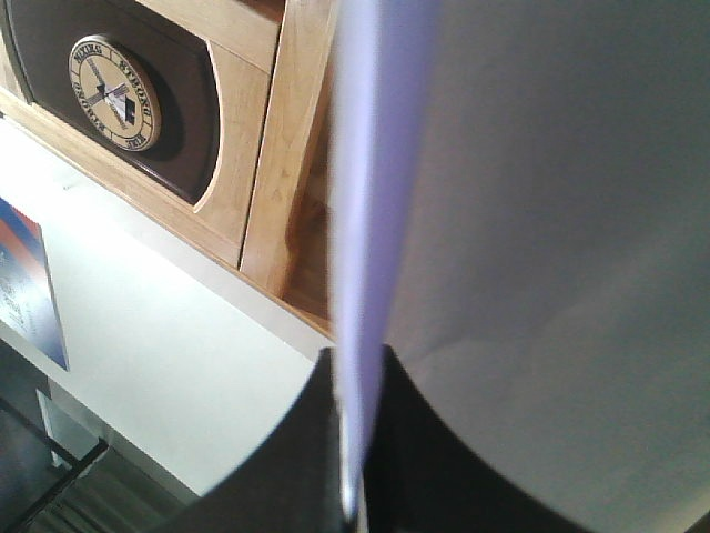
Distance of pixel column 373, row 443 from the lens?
9.1cm.
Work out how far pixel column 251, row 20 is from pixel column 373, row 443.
48.5cm.
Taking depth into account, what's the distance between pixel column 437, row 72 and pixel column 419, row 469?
29.6cm.
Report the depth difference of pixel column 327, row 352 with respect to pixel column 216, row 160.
-55.7cm.
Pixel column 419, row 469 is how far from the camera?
7.2cm.
